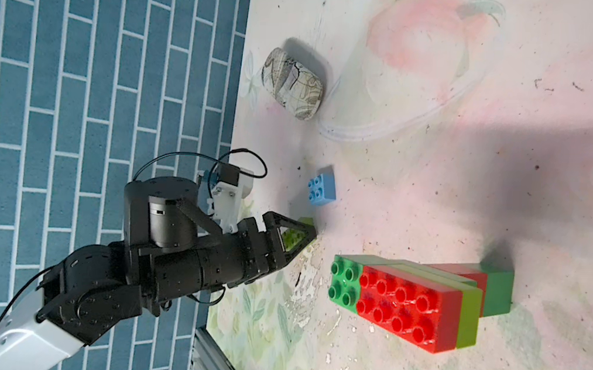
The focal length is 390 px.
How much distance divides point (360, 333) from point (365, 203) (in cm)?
14.0

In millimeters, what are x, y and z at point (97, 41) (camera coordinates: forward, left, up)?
(742, 354, 238)

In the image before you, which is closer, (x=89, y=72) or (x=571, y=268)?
(x=571, y=268)

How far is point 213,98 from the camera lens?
86.1cm

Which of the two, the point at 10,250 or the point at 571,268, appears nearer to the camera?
the point at 571,268

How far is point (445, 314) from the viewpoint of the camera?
0.209m

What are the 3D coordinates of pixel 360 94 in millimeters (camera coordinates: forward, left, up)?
(493, -82, 104)

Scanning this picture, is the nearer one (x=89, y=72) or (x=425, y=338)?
(x=425, y=338)

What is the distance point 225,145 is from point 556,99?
691mm

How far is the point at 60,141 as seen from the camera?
72.9 cm

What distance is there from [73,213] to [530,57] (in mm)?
756

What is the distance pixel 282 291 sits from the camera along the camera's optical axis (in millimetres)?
599

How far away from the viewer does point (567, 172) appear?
0.282 metres

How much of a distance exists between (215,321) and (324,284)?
382 mm

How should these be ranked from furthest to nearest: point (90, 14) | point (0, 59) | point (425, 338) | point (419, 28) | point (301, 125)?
1. point (90, 14)
2. point (0, 59)
3. point (301, 125)
4. point (419, 28)
5. point (425, 338)

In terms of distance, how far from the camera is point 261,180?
69.4 centimetres

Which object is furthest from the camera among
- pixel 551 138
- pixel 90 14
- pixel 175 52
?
pixel 175 52

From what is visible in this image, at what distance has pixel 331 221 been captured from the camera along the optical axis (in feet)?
1.693

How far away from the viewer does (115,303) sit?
1.335ft

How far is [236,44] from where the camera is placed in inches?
34.41

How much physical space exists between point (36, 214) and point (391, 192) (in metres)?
0.631

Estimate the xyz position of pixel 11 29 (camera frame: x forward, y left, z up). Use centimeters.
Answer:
(67.7, 45.7, 23.3)

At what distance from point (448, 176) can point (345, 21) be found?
271mm
